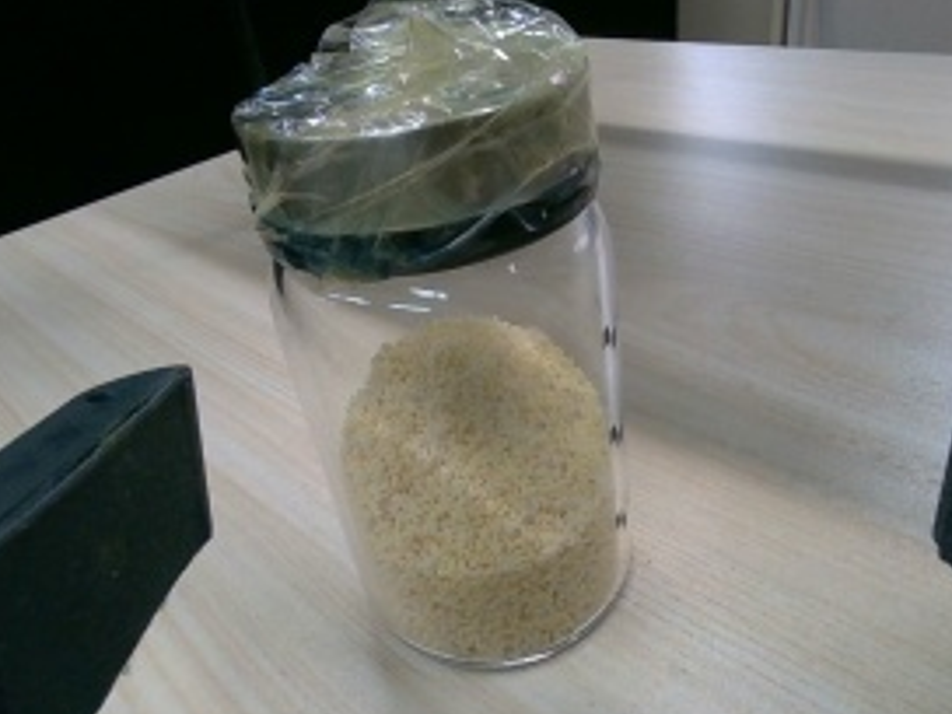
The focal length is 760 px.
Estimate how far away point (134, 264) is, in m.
0.348
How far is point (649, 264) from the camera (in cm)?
28.7
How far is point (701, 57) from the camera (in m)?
0.542
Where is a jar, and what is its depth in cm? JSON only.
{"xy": [421, 148], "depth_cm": 9.7}
